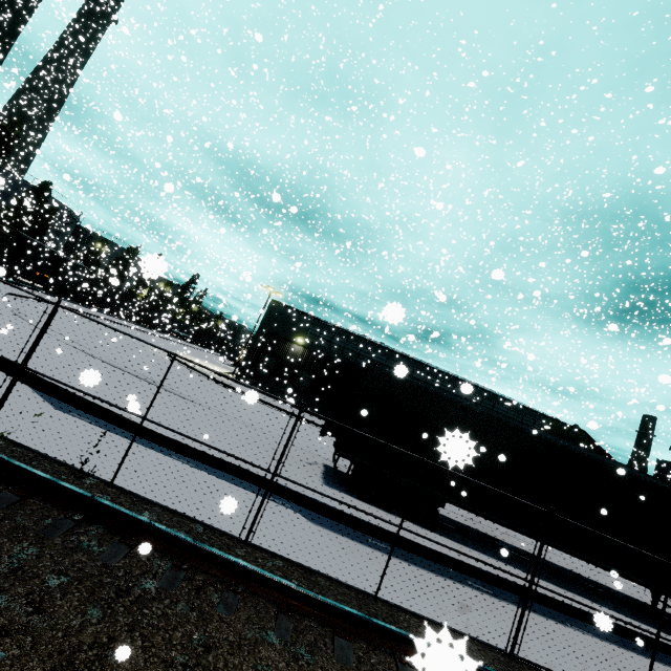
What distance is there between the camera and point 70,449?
5.53m

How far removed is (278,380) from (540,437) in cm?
2215

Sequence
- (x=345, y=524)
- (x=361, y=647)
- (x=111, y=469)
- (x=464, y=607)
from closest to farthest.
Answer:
(x=361, y=647) < (x=111, y=469) < (x=464, y=607) < (x=345, y=524)

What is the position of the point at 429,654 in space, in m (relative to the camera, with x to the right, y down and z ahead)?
(0.22, 0.76, 0.80)

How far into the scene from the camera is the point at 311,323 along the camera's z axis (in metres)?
29.8

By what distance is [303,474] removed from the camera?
368 inches

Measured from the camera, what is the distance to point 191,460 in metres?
8.21

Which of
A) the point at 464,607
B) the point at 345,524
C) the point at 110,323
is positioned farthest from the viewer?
the point at 110,323

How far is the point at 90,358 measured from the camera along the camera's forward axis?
507 inches

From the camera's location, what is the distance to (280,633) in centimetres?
330

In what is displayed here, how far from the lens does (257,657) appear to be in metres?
2.94

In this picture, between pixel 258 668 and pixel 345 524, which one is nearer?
pixel 258 668

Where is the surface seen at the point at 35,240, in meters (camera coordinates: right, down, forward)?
(-31.25, -9.87, 34.91)

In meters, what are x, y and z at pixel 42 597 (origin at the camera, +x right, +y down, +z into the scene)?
(-2.33, 2.08, 2.66)

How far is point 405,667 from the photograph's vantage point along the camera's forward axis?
3.50 m

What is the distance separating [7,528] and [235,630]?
236 centimetres

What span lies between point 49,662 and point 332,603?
2543 millimetres

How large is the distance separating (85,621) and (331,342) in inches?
1074

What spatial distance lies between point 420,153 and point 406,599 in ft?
21.5

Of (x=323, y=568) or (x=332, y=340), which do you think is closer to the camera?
(x=323, y=568)

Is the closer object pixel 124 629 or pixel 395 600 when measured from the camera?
pixel 124 629

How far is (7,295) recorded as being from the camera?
947 inches

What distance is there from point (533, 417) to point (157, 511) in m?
32.4
